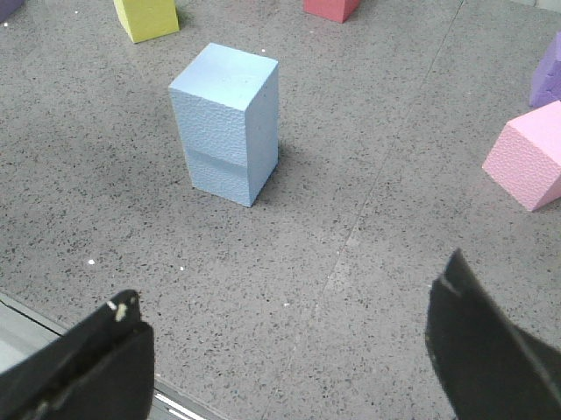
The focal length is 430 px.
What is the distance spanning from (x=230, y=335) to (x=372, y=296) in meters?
0.111

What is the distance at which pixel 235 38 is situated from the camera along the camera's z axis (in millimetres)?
544

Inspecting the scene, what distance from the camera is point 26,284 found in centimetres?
33.8

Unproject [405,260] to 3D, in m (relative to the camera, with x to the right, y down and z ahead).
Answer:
(0.104, 0.049, 0.352)

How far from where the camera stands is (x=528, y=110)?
0.465 m

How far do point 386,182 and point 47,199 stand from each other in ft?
1.006

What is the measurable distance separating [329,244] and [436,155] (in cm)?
15.2

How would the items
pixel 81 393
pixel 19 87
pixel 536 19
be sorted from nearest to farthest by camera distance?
pixel 81 393
pixel 19 87
pixel 536 19

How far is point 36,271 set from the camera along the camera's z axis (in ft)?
1.131

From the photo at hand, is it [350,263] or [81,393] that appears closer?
[81,393]

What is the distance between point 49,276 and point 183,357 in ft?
0.427

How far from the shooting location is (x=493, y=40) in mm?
543

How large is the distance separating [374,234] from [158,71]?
313mm

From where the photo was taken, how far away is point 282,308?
32.7 cm

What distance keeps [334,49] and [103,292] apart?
38.1 cm

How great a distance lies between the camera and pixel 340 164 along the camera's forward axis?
0.415 meters

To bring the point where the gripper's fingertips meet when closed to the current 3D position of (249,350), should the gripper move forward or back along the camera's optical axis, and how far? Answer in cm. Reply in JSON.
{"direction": "forward", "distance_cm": 19.1}

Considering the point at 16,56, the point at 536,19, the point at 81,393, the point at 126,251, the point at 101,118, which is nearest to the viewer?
the point at 81,393

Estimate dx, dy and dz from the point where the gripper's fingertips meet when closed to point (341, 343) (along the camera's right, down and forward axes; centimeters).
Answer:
(4.3, 7.1, 19.5)

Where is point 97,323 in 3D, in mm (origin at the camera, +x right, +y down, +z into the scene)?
(-39, 27, 93)

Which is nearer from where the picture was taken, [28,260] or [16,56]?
[28,260]

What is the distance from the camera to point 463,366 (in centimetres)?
9.6

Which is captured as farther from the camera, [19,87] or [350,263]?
[19,87]

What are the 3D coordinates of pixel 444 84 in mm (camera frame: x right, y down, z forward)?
(189, -130, 491)

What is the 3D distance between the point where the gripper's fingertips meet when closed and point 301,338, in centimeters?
20.9

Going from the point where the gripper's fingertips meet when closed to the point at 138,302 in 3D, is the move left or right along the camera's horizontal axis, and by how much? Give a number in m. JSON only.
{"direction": "left", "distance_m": 0.038}

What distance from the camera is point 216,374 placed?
29.8 cm
